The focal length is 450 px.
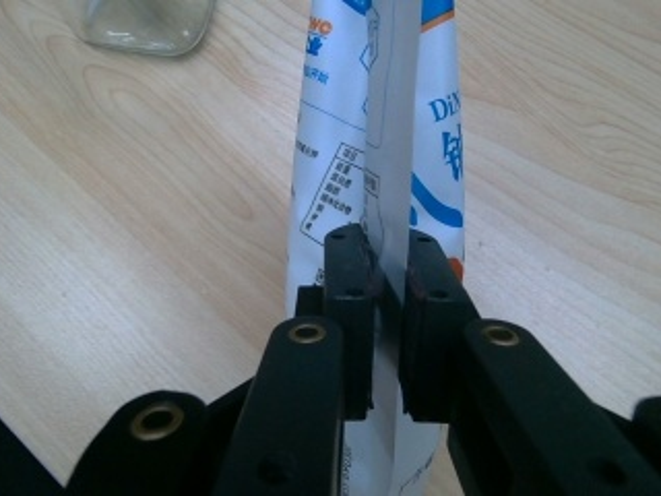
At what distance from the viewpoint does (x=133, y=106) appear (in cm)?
23.2

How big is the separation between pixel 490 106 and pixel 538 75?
3.4 centimetres

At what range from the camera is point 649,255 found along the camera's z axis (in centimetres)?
21.0

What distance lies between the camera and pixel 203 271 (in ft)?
0.682

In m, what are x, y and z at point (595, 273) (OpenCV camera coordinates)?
(0.125, 0.012, 0.207)

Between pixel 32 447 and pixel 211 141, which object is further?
pixel 211 141

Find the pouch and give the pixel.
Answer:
(441, 114)

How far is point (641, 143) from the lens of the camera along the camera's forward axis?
0.226m

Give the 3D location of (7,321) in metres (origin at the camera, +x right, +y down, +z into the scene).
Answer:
(-0.144, 0.033, 0.202)

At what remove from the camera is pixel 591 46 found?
243 millimetres

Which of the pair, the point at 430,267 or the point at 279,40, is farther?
the point at 279,40

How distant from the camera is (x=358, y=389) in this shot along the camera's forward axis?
79mm

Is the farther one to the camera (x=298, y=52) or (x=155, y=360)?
(x=298, y=52)

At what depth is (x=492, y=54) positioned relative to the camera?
0.791 ft

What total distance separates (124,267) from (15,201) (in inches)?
2.59

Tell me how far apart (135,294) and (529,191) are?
0.636 ft

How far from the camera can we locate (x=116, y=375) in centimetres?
19.5

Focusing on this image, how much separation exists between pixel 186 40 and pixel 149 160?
7.3cm
